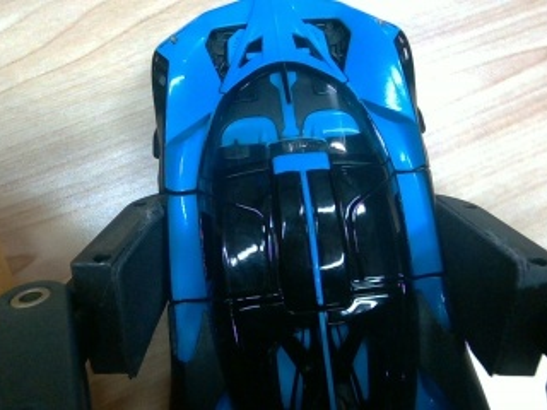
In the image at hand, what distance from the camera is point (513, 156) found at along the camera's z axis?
11.4 centimetres

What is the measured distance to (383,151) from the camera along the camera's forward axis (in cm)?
7.9

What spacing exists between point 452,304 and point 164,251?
0.062 meters

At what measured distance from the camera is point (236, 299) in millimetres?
72

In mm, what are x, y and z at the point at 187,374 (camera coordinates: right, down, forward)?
(-17, 33, 71)

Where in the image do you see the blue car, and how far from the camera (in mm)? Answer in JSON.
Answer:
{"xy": [293, 212], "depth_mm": 72}

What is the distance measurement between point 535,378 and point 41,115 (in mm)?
159

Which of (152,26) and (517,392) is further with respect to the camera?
(152,26)

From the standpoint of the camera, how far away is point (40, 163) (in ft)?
0.368

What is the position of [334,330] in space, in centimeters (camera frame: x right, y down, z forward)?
(1.1, 2.4, 7.0)

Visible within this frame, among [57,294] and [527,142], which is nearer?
[57,294]

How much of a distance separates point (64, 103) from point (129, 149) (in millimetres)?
28

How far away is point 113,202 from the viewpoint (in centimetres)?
10.9

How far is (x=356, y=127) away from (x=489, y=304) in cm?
4.3

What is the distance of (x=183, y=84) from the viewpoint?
83 millimetres

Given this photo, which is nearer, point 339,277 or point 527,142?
point 339,277

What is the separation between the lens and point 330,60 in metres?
0.083

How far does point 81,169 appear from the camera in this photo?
11.2cm
